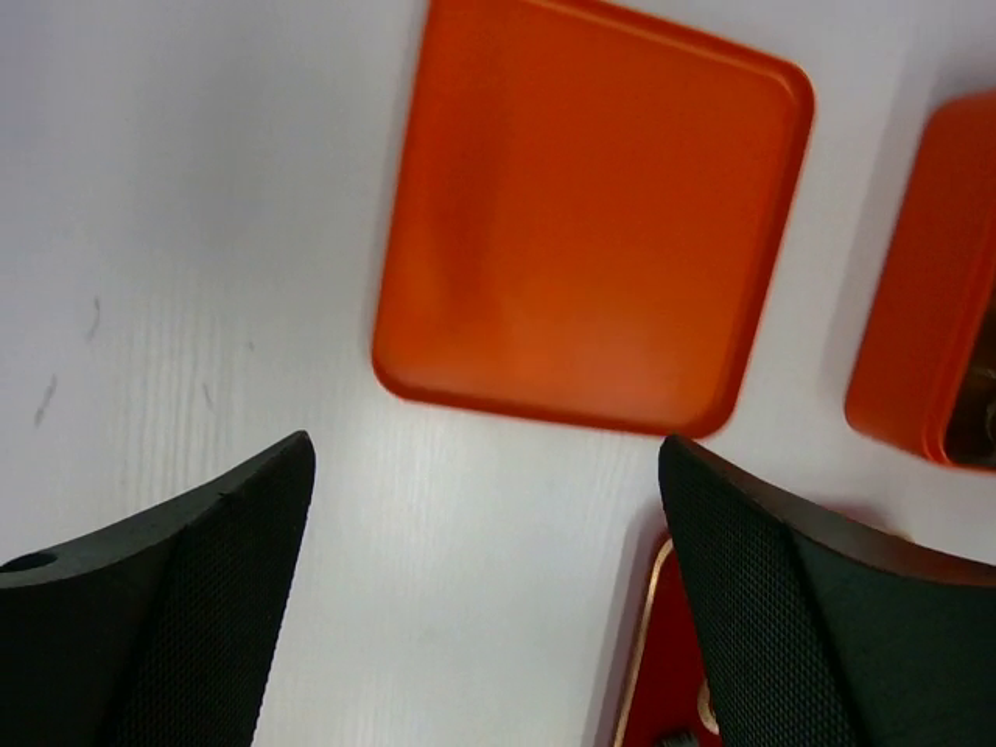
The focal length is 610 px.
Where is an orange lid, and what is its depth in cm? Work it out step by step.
Location: (603, 159)
Opposite edges: (398, 181), (777, 247)
Size in pixels = sqrt((777 - 398)**2 + (247 - 181)**2) = 385 px
True size ~ 18.9 cm
Depth = focal length * true size / size in pixels = 610 * 18.9 / 385 = 29.9 cm
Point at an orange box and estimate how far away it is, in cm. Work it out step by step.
Location: (922, 396)
Opposite edges: (920, 145), (920, 455)
Size in pixels = 455 - 145 = 310 px
True size ~ 15.8 cm
Depth = focal length * true size / size in pixels = 610 * 15.8 / 310 = 31.1 cm
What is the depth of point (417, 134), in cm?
26.4
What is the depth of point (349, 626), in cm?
30.8
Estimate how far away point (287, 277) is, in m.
0.27
